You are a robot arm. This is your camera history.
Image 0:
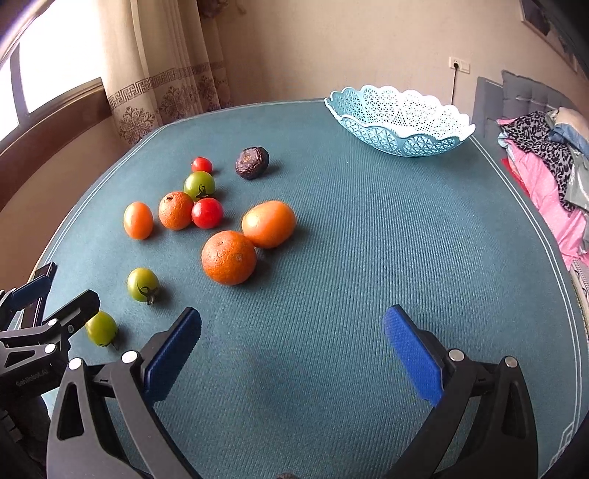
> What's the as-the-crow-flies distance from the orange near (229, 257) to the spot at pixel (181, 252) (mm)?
I'd say 78 millimetres.
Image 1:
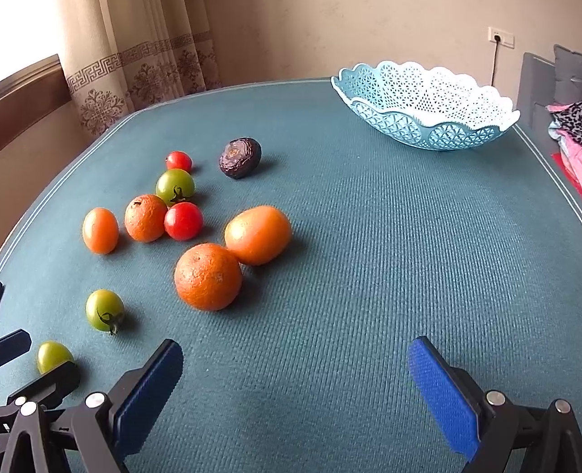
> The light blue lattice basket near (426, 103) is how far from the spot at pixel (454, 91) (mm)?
About 49 millimetres.
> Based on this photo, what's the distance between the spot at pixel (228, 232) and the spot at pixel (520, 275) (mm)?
Looks like 199 millimetres.
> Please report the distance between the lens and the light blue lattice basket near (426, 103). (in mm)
It's about 323 millimetres away.
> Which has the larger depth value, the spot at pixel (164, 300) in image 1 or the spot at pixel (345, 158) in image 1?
The spot at pixel (345, 158) in image 1, by depth.
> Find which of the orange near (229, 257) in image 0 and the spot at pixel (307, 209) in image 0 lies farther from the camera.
The spot at pixel (307, 209) in image 0 is the farther one.
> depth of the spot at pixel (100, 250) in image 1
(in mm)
Around 196 millimetres.
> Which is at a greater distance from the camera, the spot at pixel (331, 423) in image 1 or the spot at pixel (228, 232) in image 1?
The more distant is the spot at pixel (228, 232) in image 1.
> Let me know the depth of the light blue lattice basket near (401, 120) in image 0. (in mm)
I'd say 316 millimetres.
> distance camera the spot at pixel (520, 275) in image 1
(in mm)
About 141 millimetres from the camera.
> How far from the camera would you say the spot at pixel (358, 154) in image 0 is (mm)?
The depth is 267 millimetres.
